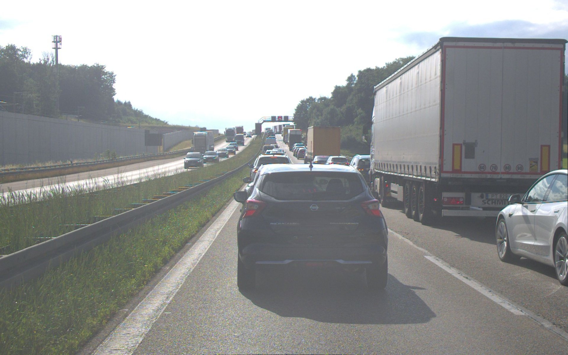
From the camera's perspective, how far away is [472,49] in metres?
20.7

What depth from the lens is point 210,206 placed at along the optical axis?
83.9ft

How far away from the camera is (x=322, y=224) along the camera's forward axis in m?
11.2

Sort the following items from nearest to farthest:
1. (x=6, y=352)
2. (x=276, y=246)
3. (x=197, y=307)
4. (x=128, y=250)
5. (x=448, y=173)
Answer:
1. (x=6, y=352)
2. (x=197, y=307)
3. (x=276, y=246)
4. (x=128, y=250)
5. (x=448, y=173)

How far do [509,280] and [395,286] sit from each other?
2.16 meters

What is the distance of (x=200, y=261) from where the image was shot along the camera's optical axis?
15.1 m

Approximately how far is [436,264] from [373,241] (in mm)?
3791

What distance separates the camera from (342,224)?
11156 millimetres

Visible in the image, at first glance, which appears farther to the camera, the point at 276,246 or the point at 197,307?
the point at 276,246

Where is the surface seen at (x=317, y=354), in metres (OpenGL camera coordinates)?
(0.28, -1.41, -7.95)

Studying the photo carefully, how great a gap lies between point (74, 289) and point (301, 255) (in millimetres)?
3009

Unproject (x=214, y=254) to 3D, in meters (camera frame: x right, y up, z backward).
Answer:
(-1.07, -1.27, -16.12)

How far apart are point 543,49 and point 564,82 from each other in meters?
0.80

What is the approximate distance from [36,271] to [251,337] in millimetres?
1984

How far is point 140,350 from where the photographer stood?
8116mm

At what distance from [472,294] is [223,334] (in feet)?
12.4

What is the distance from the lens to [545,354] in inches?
313

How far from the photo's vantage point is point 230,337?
8645 millimetres

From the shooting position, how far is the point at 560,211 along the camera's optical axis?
12838mm

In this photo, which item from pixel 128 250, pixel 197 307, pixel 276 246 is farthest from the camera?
pixel 128 250

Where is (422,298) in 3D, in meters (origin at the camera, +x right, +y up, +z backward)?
(1.55, -1.37, -11.27)

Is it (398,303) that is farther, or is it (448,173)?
(448,173)
